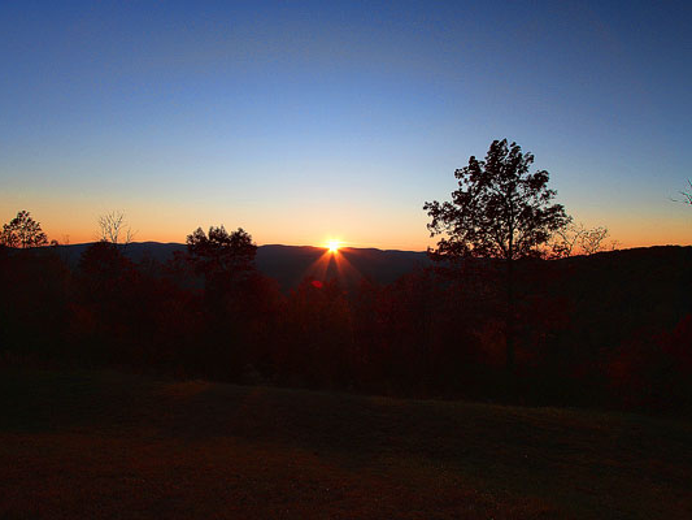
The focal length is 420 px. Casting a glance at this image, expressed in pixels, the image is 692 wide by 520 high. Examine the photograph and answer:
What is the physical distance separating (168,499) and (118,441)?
4746 mm

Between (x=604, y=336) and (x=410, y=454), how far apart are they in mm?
37249

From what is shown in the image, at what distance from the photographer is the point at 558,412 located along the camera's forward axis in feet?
51.1

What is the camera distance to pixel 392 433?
42.7 ft

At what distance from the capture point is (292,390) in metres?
18.0

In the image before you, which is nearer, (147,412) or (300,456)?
(300,456)

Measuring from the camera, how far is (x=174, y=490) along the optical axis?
310 inches

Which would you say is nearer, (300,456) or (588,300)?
(300,456)

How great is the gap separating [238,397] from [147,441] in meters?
4.93

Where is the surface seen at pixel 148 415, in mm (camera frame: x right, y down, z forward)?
(-6492, 5105, 13696)

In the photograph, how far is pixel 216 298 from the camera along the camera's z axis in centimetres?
3127

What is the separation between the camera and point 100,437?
11.4 meters

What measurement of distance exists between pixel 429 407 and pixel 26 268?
145 ft

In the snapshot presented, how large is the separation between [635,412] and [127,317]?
1297 inches

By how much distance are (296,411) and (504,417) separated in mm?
7088

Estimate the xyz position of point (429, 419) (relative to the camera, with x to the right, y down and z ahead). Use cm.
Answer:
(277, 532, 1416)

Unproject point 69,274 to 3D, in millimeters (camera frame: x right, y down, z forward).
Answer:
(-28138, 1537, 42169)

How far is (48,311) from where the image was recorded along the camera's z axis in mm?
32357

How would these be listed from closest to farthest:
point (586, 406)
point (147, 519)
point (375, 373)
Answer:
1. point (147, 519)
2. point (586, 406)
3. point (375, 373)

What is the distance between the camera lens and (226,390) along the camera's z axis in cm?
1695

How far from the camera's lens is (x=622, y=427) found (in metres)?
13.9

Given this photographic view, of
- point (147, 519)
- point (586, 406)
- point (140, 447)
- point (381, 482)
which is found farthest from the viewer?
point (586, 406)
